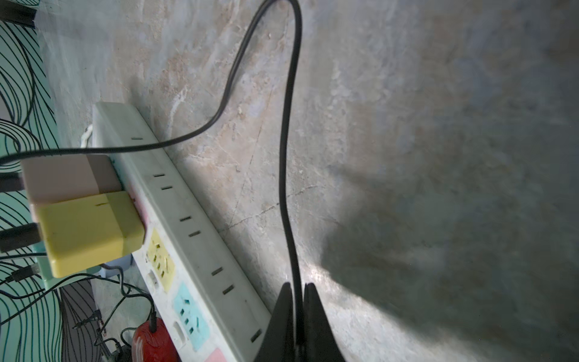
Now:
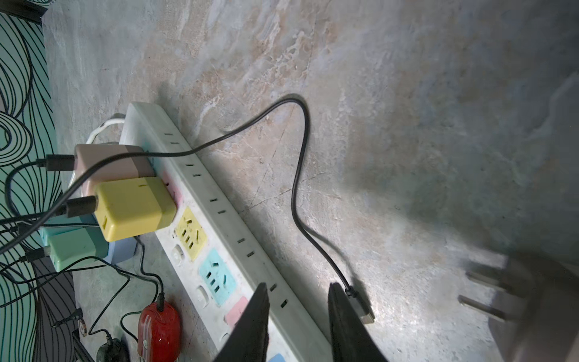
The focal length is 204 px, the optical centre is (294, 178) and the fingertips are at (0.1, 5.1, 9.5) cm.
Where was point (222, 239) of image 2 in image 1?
[191, 272]
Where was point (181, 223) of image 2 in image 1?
[151, 247]
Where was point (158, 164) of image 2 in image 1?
[124, 176]
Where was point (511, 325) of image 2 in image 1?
out of view
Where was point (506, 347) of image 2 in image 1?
out of view
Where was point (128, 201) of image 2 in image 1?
[77, 227]
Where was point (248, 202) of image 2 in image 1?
[227, 220]
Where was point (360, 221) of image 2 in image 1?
[368, 259]
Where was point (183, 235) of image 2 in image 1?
[154, 260]
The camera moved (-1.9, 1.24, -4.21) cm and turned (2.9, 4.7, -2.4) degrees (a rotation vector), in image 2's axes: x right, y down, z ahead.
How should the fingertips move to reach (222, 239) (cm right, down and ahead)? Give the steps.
Same point in image 1: (191, 272)
Lens distortion: small
Without the rotation = (191, 272) rotated by (-2.9, -4.7, 2.4) degrees = (162, 285)
Parallax in x = 162 - 222 = -60 px
Pixels from centre = 162 - 294 = -132 px
Depth = (focal length * move right - pixels from centre * move ahead) / parallax = (204 * (-1.9) - (-132) * (-4.21)) / (-60) = (-387.6 - 555.72) / (-60) = -943.32 / (-60) = 15.7 cm
Right of the camera ~ -5.5 cm
Down from the camera ~ 4.4 cm
Offset = (right, down, depth) - fingertips = (-5.5, 4.4, 15.7) - (0.1, 5.1, 9.5) = (-5.6, -0.7, 6.2) cm
Between the fingers? no
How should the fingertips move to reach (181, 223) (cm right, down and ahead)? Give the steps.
Same point in image 1: (151, 247)
Lens distortion: small
Without the rotation = (151, 247) rotated by (-2.9, -4.7, 2.4) degrees = (118, 257)
Parallax in x = 118 - 181 = -63 px
Pixels from centre = 118 - 294 = -176 px
Depth = (focal length * move right - pixels from centre * move ahead) / parallax = (204 * (-1.9) - (-176) * (-4.21)) / (-63) = (-387.6 - 740.96) / (-63) = -1128.56 / (-63) = 17.9 cm
Right of the camera ~ -9.9 cm
Down from the camera ~ 3.7 cm
Offset = (right, down, depth) - fingertips = (-9.9, 3.7, 17.9) - (0.1, 5.1, 9.5) = (-10.0, -1.4, 8.4) cm
Between the fingers? no
